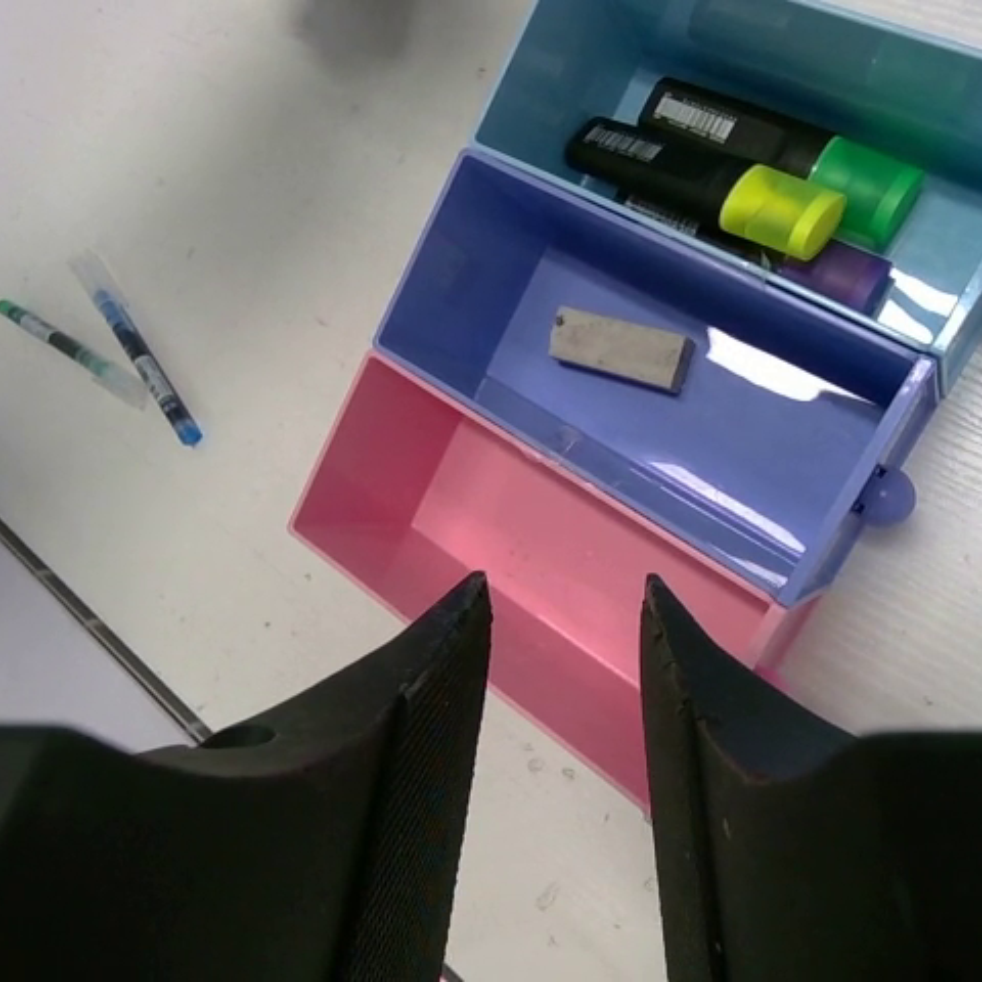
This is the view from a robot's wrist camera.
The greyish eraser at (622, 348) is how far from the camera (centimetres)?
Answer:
About 30.0 cm.
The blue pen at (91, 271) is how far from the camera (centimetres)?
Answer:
About 45.3 cm.
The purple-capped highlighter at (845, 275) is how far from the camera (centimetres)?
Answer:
About 26.2 cm.
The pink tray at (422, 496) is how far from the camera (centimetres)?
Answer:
About 34.4 cm.
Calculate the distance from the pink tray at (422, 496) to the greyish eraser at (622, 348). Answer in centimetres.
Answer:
About 11.0 cm.
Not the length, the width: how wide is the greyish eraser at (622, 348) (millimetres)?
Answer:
About 20 mm.
